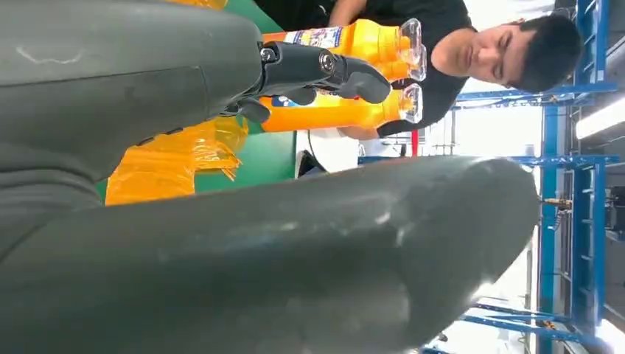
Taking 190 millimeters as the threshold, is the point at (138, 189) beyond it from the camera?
Yes
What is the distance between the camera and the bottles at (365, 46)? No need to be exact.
357 millimeters
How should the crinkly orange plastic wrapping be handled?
Pinch it gently and lift it slowly, since thin plastic like that can tear or snag.
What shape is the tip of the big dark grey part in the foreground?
It has a smooth, rounded tip.
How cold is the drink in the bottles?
I can't tell how cold it is, because a photo doesn't show temperature.
